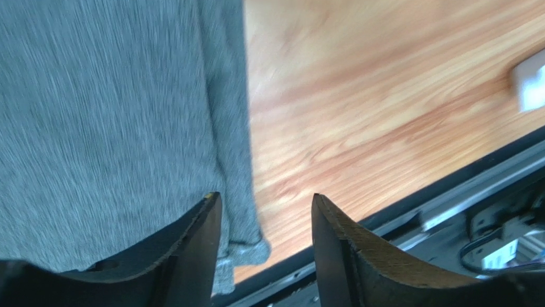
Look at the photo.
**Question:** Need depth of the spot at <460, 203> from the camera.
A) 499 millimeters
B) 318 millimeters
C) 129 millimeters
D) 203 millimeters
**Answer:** B) 318 millimeters

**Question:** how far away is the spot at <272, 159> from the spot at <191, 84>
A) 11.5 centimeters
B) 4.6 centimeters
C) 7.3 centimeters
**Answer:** C) 7.3 centimeters

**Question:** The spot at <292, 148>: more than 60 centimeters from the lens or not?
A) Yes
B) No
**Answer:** B) No

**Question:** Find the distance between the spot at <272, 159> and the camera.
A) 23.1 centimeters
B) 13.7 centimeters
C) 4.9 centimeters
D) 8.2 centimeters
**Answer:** A) 23.1 centimeters

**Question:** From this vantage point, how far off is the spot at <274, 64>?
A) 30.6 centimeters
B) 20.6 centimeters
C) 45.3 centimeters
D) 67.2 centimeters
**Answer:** B) 20.6 centimeters

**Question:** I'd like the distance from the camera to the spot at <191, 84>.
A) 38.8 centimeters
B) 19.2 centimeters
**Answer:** B) 19.2 centimeters

